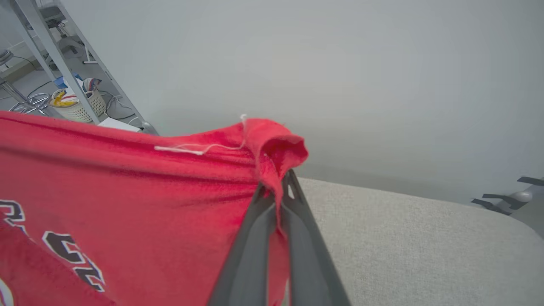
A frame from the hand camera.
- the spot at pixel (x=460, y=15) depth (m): 0.279
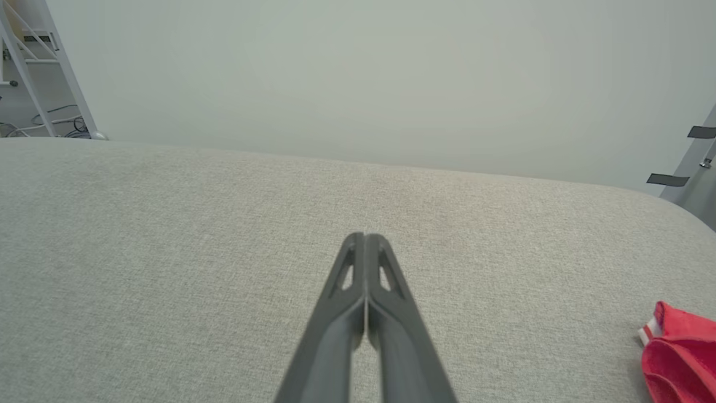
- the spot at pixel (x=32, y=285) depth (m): 0.273
